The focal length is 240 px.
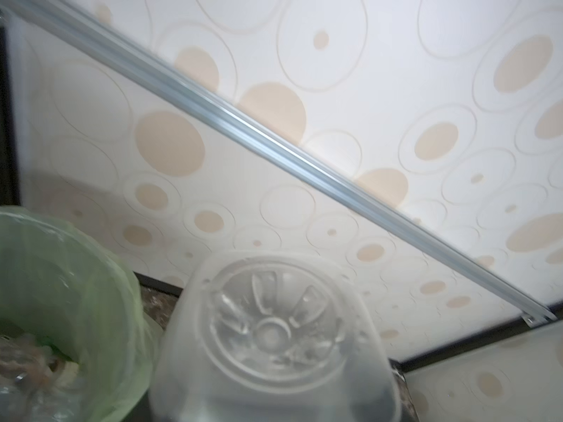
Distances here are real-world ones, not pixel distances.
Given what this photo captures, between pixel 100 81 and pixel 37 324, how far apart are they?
1.058ft

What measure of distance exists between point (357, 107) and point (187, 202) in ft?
1.045

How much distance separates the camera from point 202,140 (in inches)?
13.98

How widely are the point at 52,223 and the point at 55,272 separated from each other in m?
0.063

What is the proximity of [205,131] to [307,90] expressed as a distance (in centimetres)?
15.5

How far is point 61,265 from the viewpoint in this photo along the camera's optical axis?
242mm

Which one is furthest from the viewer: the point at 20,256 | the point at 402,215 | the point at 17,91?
the point at 402,215

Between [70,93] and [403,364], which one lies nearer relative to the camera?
[70,93]

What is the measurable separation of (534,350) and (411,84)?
2.625 feet

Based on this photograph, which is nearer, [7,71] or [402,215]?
[7,71]

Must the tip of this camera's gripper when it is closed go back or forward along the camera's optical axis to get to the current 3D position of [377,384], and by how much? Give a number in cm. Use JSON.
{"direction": "back", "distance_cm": 2.9}

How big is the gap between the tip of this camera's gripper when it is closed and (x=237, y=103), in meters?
0.302

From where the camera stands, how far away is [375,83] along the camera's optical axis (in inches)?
12.44

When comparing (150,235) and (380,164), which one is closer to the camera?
(380,164)

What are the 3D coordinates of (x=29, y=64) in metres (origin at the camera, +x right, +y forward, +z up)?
(-0.321, 0.277, 0.174)

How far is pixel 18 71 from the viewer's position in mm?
280

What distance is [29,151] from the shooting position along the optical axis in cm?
34.7

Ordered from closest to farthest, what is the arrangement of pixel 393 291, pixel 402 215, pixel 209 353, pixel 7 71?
pixel 209 353 < pixel 7 71 < pixel 402 215 < pixel 393 291

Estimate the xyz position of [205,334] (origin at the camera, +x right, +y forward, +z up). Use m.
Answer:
(-0.037, 0.110, -0.055)

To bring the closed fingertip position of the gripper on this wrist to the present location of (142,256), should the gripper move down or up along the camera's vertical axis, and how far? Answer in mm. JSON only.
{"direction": "down", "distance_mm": 46}

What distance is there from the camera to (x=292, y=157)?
350 mm

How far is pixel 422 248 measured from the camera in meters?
0.469

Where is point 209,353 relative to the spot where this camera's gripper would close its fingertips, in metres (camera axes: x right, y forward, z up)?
(-0.022, 0.000, -0.003)

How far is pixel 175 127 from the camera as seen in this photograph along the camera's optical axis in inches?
13.40

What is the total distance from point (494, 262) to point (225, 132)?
63.4cm

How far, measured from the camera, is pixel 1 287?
246mm

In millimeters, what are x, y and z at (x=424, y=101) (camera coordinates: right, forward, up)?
(191, 333, 137)
